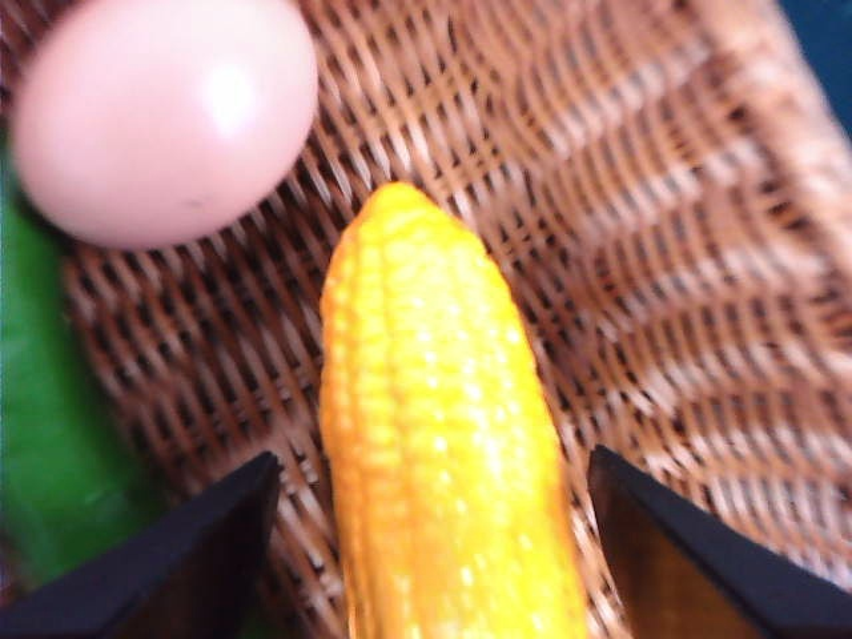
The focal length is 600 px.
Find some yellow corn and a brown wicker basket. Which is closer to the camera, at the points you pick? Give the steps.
Yellow corn: at (439, 441), depth ~ 10.4 cm
Brown wicker basket: at (666, 240), depth ~ 13.2 cm
Compare the depths: 10.4 < 13.2
Closer to the camera: yellow corn
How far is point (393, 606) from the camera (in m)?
0.10
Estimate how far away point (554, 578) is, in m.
0.11
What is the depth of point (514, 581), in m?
0.10
